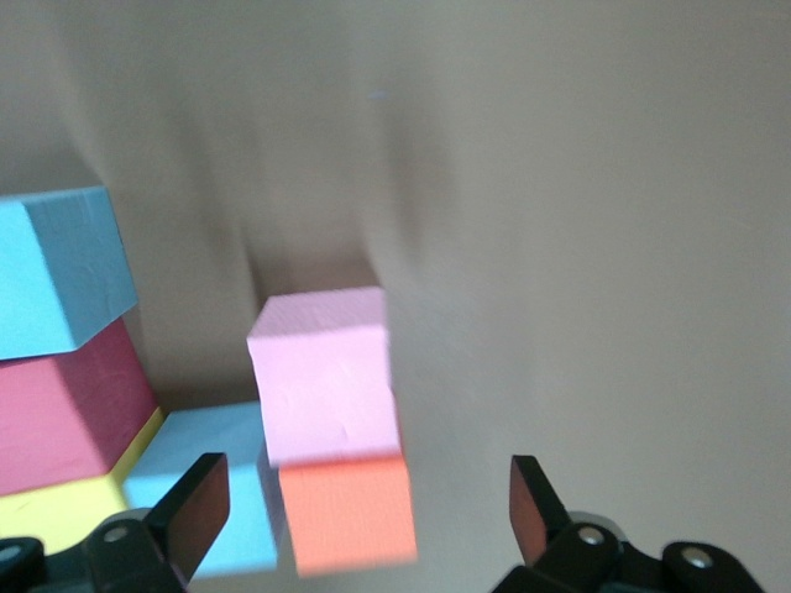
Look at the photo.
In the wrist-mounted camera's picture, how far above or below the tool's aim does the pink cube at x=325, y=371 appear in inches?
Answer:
1.3 up
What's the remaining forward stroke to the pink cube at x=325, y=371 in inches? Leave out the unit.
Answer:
1.2
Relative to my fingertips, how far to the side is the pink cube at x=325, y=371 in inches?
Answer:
0.8 to the left
